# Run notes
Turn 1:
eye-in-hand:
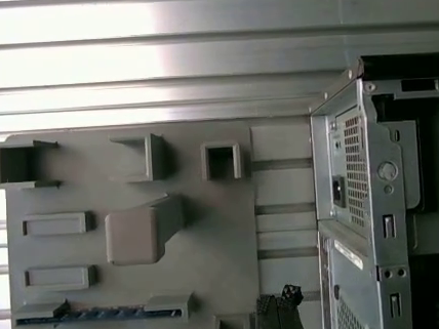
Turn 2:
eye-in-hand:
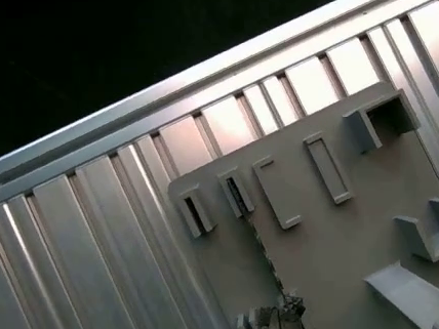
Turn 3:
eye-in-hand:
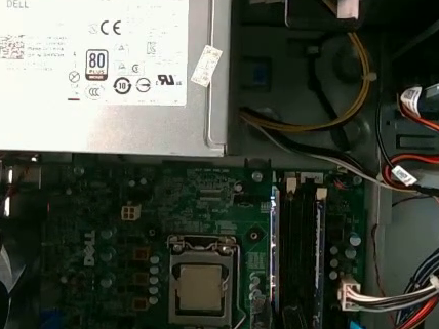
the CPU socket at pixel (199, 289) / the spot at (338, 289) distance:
99 mm
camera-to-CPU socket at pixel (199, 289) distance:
297 mm
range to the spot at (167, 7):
158 mm
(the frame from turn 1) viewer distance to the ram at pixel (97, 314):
356 mm
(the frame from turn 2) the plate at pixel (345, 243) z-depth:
330 mm
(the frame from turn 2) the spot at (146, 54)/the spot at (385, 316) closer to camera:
the spot at (385, 316)
